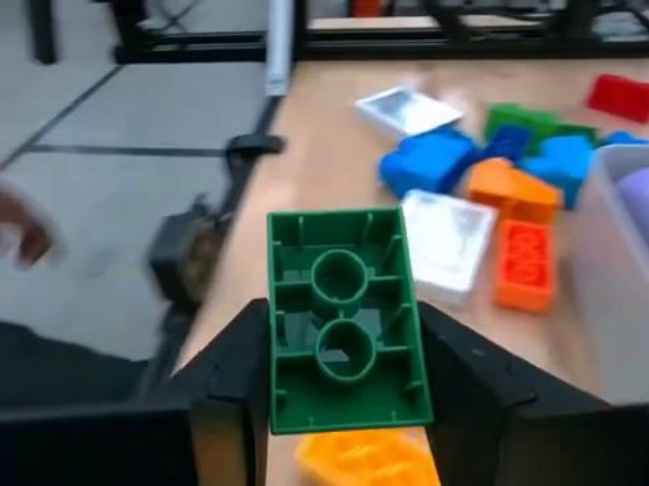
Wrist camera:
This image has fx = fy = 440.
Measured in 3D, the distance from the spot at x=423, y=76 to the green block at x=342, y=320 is 0.525m.
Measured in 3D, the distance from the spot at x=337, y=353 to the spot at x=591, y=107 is 0.499m.
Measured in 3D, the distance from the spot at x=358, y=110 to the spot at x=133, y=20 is 0.364m.
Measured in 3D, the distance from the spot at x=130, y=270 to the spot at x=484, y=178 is 1.339m.
